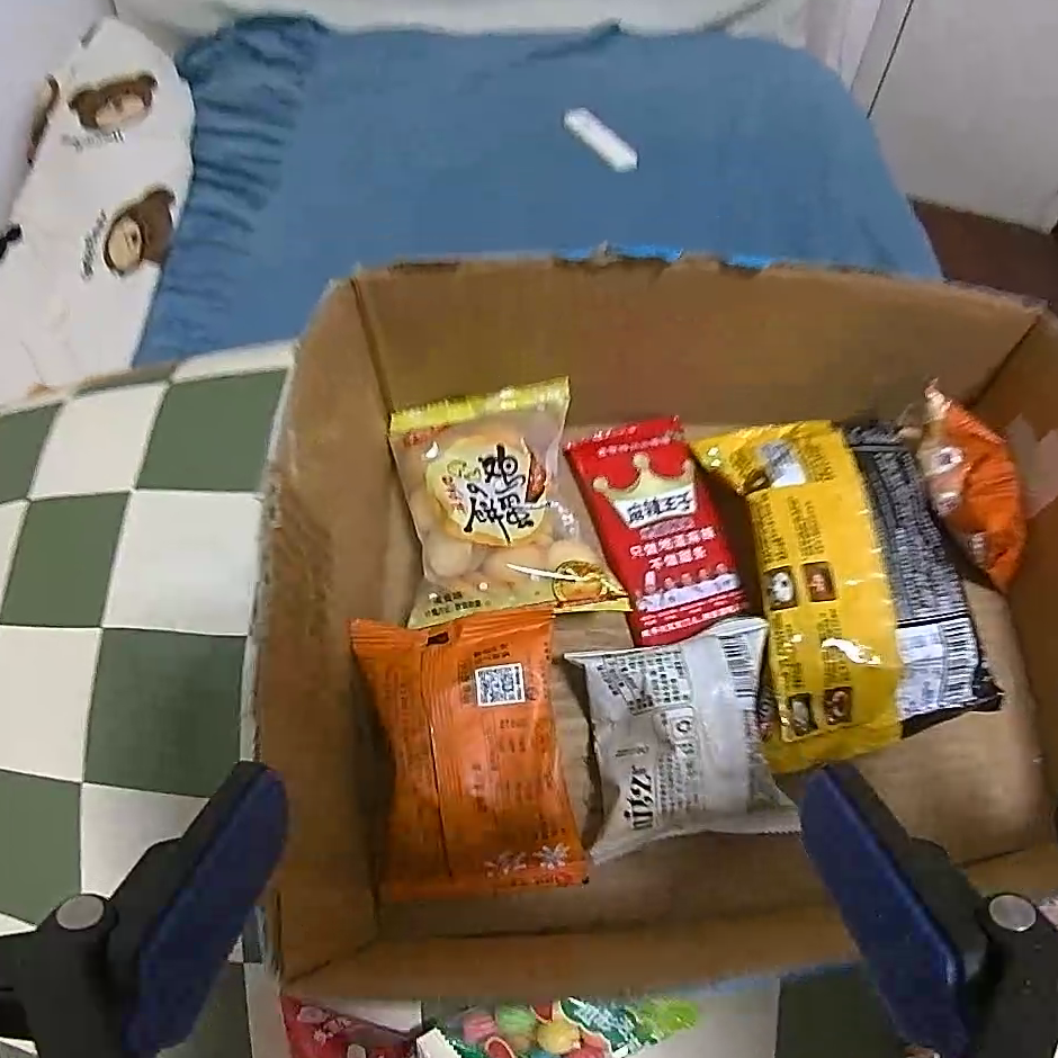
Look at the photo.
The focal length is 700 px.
Fingers open to 11 cm. Is the red packet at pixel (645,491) too wide for them? Write 1 for yes and 0 for no. -> 0
which way should the brown cardboard box at pixel (707,343) move sideways to be horizontally centered in the image? one word please. -> left
